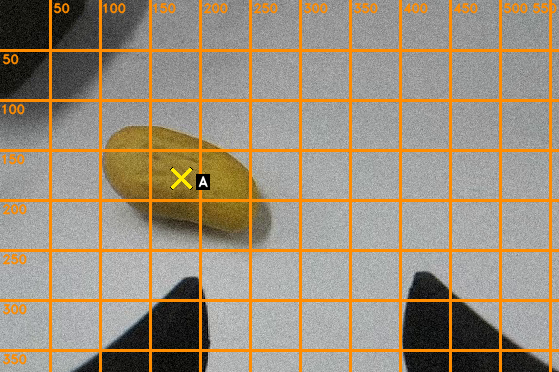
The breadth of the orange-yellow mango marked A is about 0.06 m.
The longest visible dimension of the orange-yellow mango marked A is 0.11 m.
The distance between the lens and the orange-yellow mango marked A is 0.31 m.
